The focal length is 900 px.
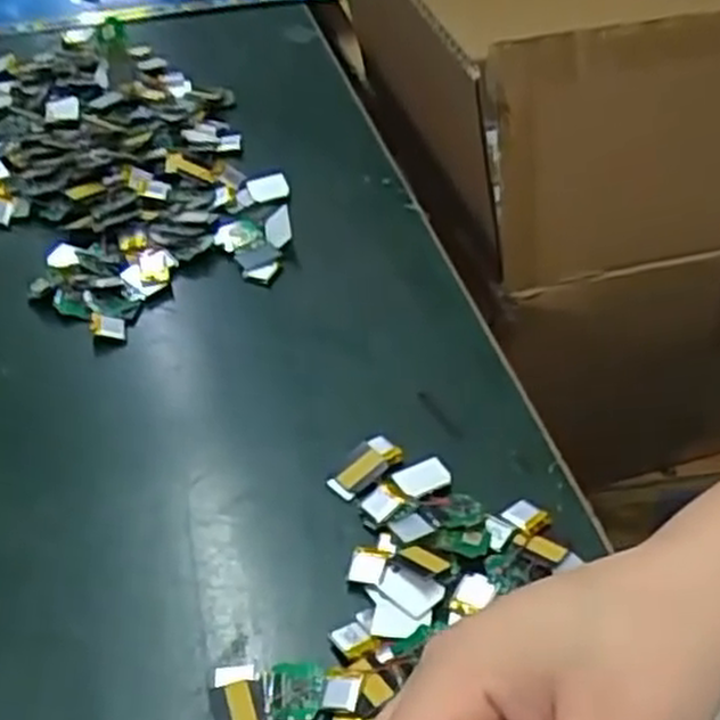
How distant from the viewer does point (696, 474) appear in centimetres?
73.1

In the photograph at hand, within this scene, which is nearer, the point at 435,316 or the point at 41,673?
the point at 41,673

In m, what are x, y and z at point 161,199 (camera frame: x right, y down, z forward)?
(-0.109, -0.085, 0.524)

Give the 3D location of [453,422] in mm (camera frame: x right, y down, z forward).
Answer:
(44, 30, 417)

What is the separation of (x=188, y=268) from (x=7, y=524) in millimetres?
179

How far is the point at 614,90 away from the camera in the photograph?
506 mm

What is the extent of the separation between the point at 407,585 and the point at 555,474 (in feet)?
0.309

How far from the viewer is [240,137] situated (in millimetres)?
591

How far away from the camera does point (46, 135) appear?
1.866 feet

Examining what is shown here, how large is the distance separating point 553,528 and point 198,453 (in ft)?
0.510

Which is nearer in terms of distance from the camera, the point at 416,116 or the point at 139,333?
the point at 139,333

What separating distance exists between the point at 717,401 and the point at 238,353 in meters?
0.412

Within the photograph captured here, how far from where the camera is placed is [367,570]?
0.344 meters

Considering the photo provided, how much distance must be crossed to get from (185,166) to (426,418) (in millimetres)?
233

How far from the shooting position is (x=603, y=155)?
532mm

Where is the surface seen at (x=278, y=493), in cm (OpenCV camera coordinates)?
(-3.5, 5.8, 38.1)

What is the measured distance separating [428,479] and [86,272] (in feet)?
0.716

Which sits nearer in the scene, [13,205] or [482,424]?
[482,424]

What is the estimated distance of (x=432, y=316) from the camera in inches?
18.63

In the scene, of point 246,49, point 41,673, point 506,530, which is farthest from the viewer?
point 246,49

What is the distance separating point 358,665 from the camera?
0.313 m

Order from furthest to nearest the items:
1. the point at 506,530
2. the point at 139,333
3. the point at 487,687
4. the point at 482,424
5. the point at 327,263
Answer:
1. the point at 327,263
2. the point at 139,333
3. the point at 482,424
4. the point at 506,530
5. the point at 487,687

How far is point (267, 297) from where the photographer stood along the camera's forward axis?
0.482 meters
